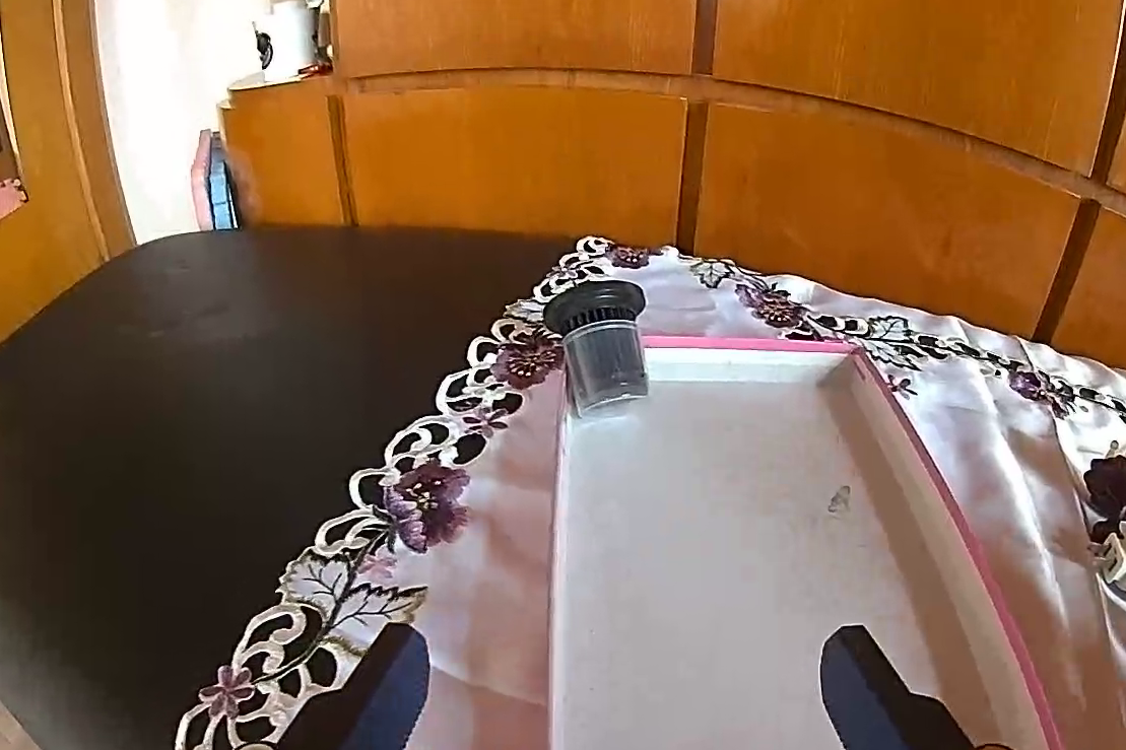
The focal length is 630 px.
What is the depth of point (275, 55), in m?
0.58
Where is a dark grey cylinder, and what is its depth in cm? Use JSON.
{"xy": [602, 347], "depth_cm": 32.9}
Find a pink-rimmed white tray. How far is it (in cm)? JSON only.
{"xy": [764, 583], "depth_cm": 27.3}
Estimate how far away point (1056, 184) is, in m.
0.43
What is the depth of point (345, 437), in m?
0.35
